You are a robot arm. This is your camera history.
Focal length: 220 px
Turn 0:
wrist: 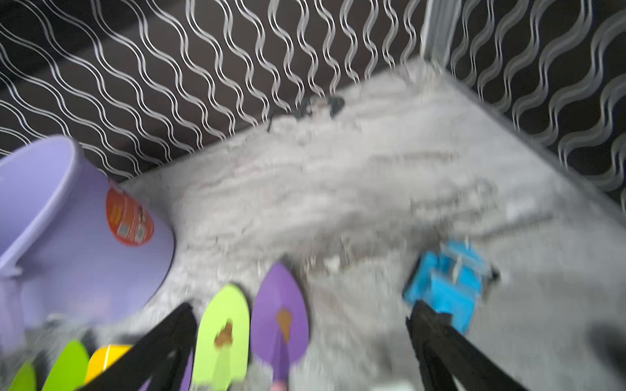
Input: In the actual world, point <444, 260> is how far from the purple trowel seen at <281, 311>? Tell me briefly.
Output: About 0.183 metres.
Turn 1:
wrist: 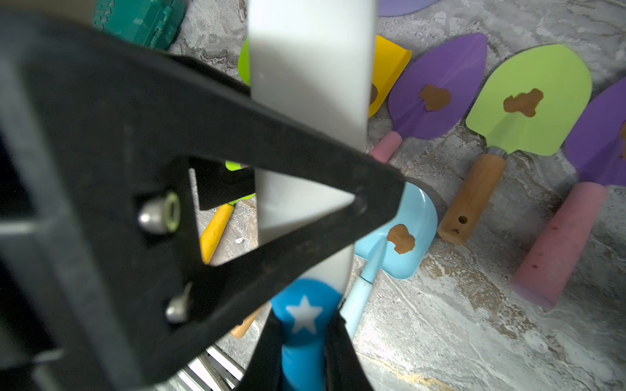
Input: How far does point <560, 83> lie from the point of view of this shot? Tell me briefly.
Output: Around 0.196 metres.
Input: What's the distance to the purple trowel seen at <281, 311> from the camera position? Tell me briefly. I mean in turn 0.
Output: 0.260 metres, roughly.
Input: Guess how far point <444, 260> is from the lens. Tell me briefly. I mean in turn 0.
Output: It's 0.204 metres away.
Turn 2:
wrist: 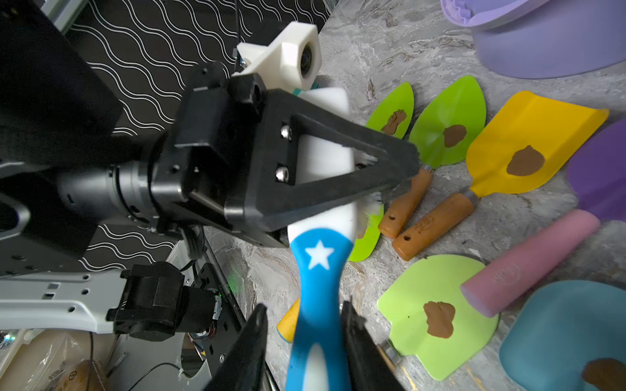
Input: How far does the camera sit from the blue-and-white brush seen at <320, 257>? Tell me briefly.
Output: I'd estimate 0.090 metres.
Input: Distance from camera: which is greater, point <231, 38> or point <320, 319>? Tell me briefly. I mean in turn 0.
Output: Point <231, 38> sits farther back.
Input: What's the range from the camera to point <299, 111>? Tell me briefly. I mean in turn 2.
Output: Its depth is about 0.105 metres.
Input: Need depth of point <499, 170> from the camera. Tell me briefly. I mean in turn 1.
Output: The camera is 0.190 metres from point <499, 170>.
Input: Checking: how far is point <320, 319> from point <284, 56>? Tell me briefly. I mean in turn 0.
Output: Roughly 0.412 metres.
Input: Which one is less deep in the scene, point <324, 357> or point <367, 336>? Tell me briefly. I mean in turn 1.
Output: It looks like point <324, 357> is nearer.
